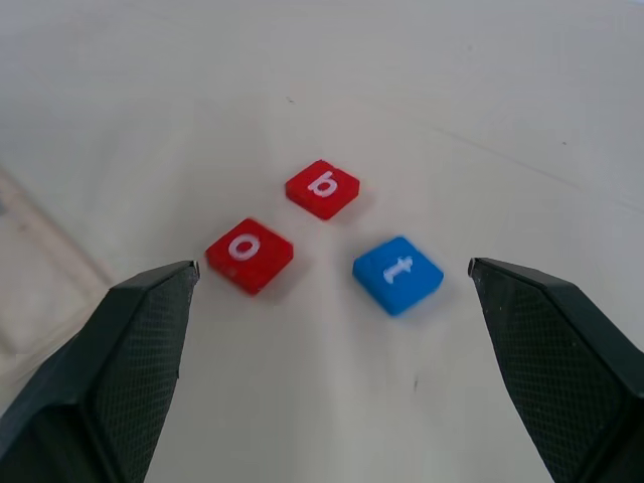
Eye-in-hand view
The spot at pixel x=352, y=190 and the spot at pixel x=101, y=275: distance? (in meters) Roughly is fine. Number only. 0.14
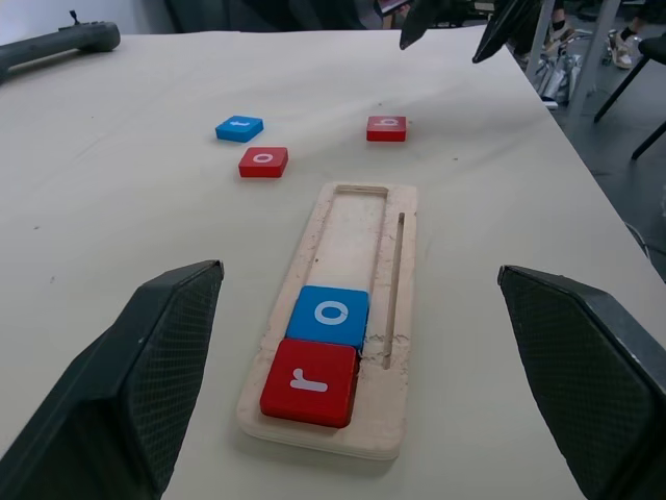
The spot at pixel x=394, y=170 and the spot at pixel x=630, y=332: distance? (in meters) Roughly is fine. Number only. 0.24
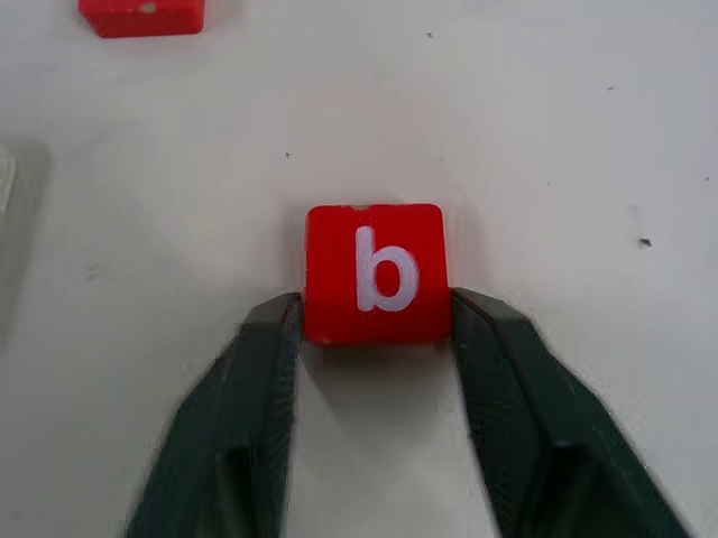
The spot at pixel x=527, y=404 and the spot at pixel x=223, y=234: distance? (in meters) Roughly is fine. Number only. 0.09
